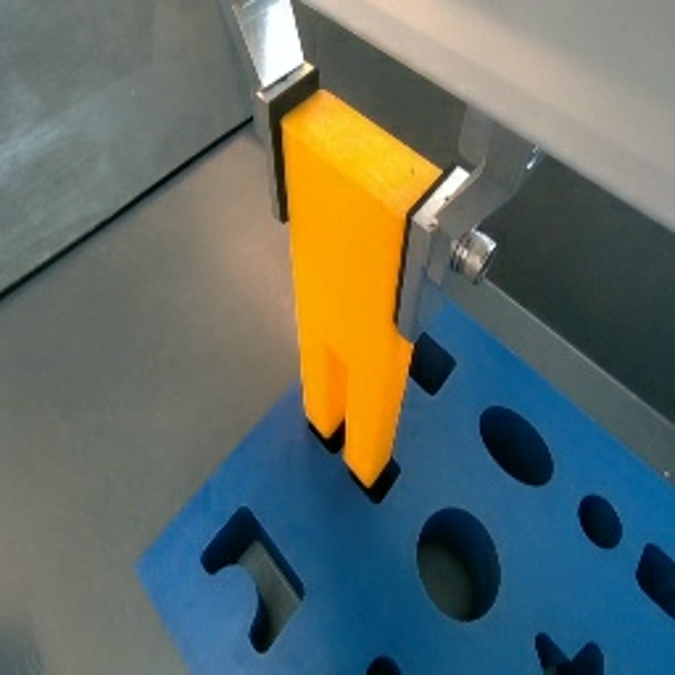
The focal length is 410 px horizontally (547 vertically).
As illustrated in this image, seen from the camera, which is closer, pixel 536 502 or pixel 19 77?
pixel 536 502

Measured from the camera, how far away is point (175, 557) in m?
0.21

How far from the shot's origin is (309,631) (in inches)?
7.79

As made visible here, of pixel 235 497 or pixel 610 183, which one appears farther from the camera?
pixel 235 497

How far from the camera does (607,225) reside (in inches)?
11.29

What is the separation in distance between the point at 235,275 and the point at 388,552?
22.9 centimetres

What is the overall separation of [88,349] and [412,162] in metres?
0.31

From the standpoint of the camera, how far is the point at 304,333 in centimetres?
19.1

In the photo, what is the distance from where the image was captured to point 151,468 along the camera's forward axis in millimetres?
286

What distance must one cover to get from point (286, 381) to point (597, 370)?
0.810 feet

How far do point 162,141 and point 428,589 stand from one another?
0.40 metres

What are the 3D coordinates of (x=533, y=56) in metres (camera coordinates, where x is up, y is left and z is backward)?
(0.034, -0.033, -0.066)

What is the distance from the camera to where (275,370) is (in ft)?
1.06

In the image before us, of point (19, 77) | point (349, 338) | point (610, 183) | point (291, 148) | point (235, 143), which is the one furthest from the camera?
point (235, 143)

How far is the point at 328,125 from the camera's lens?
128 millimetres

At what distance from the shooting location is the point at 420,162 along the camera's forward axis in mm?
119

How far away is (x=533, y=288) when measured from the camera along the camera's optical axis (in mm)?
341

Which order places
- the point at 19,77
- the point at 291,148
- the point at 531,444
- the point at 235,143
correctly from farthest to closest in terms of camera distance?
the point at 235,143, the point at 19,77, the point at 531,444, the point at 291,148

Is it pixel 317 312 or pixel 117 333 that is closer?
pixel 317 312

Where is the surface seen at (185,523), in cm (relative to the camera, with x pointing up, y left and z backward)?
(-7.6, 7.8, -22.1)

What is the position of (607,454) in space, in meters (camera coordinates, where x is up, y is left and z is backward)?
(-0.052, -0.164, -0.240)

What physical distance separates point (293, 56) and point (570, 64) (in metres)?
0.09

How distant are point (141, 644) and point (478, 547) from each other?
20.0 cm
